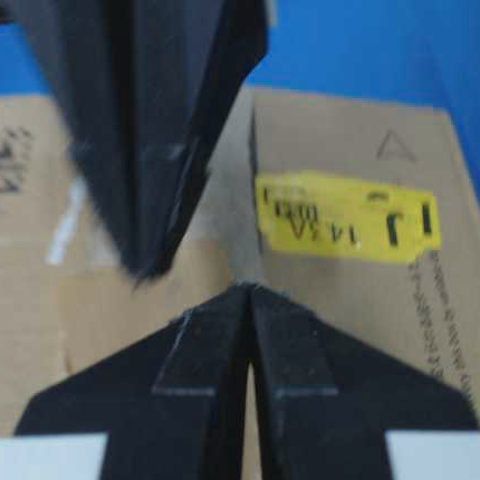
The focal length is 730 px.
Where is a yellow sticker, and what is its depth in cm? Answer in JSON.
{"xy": [313, 212], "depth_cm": 23.4}
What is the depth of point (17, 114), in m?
0.260
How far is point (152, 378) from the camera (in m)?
0.105
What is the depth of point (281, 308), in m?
0.141
